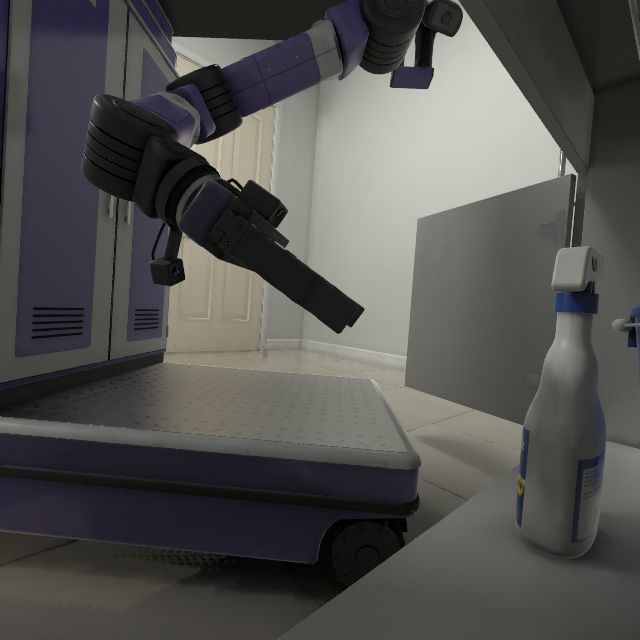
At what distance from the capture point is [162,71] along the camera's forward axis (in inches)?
31.99

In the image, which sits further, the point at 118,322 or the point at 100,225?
the point at 118,322

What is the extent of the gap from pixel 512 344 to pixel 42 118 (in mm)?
935

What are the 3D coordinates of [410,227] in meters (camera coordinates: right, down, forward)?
(0.617, -0.631, 2.316)

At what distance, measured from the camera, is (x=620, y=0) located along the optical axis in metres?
0.460

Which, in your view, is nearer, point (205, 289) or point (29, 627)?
point (29, 627)

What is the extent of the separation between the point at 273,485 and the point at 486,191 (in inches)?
81.23

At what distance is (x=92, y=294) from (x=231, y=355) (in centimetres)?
186.0

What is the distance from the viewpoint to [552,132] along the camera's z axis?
20.89 inches

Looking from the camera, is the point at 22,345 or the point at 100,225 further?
the point at 100,225

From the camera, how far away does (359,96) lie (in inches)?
106.63

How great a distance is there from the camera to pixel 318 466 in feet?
1.377

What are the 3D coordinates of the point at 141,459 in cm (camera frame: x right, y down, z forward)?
(-22.6, 17.7, 43.0)

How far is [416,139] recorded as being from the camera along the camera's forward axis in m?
2.306

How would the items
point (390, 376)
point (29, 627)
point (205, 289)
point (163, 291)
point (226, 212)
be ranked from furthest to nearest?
point (205, 289) > point (390, 376) > point (163, 291) > point (29, 627) > point (226, 212)

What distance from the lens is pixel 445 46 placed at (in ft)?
7.130

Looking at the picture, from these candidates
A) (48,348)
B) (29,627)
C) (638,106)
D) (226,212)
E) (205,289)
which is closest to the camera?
(226,212)

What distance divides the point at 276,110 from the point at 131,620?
3.150m

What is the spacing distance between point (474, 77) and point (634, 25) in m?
1.883

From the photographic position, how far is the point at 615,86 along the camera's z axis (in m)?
0.613

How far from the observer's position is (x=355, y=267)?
2.673m

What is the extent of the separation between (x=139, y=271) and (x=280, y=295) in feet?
7.081

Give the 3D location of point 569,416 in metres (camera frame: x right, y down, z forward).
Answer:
(0.209, 0.081, 0.285)
